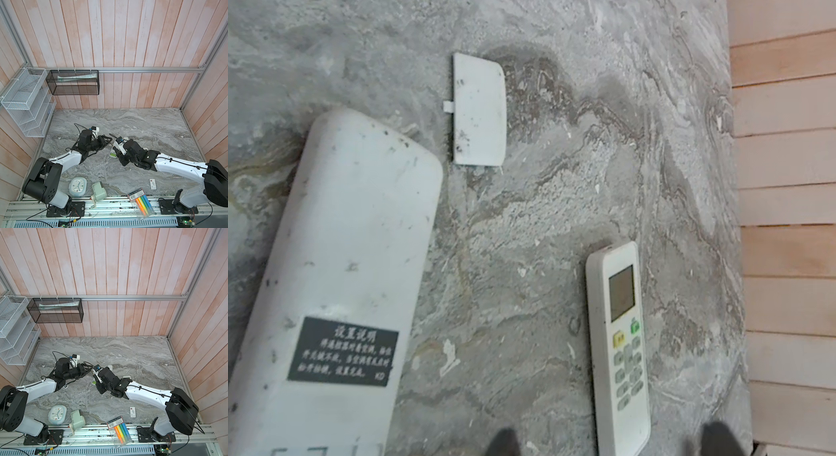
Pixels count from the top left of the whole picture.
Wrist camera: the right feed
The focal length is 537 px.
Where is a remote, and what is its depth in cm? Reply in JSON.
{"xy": [339, 288], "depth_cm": 17.5}
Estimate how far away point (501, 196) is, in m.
0.275
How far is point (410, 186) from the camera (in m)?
0.203
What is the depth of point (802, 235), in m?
0.726
